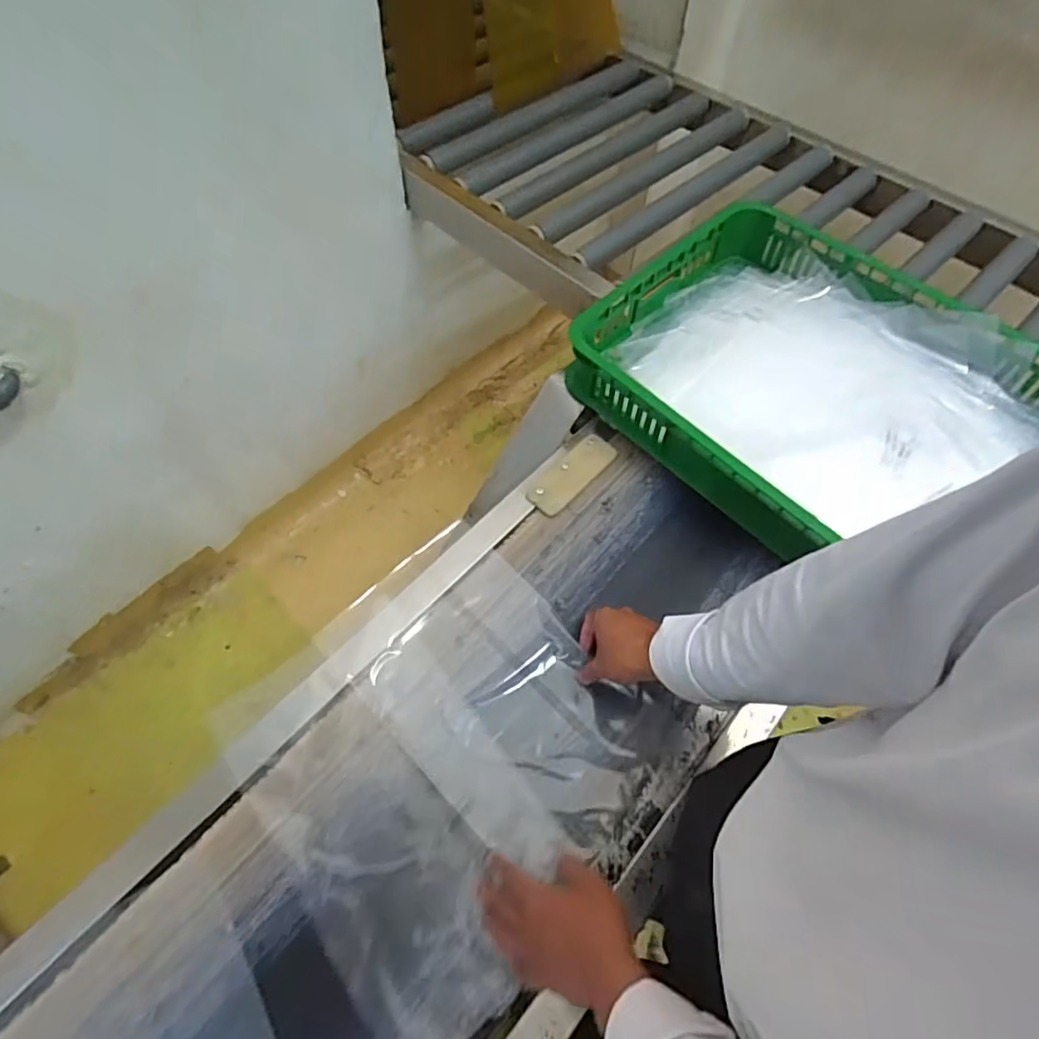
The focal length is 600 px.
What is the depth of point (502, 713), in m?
0.641
